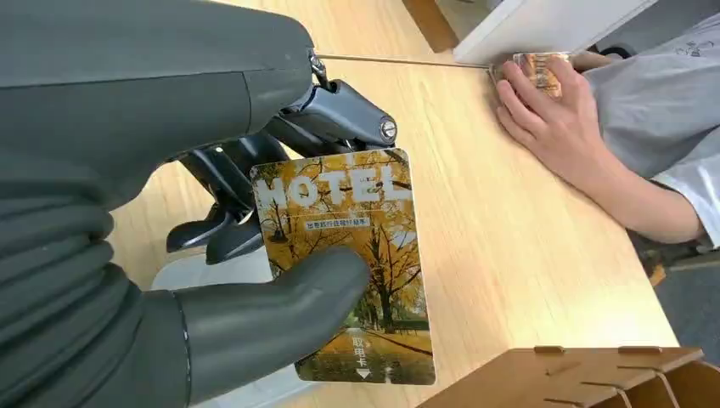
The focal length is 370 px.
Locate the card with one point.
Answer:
(390, 264)

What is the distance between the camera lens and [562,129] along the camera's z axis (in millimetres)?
383

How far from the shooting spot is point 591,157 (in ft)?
1.283

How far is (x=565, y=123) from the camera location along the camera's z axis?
0.381 meters

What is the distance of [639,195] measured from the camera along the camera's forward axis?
0.406 meters

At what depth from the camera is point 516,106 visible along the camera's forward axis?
0.391 m
